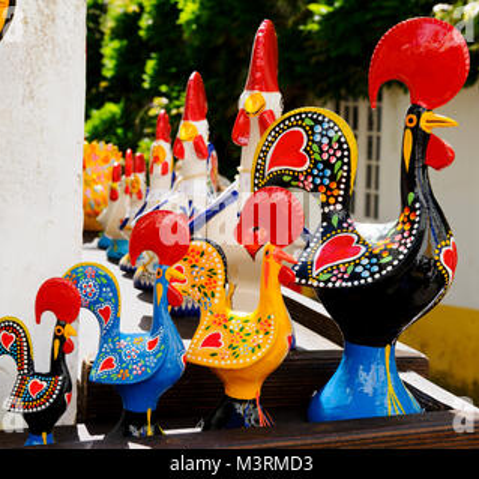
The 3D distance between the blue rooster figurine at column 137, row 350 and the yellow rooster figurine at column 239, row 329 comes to 3 inches.
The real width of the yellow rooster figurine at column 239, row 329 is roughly 3 inches.
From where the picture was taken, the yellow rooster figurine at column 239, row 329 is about 25 inches away.
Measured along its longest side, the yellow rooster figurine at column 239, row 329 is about 6 inches.
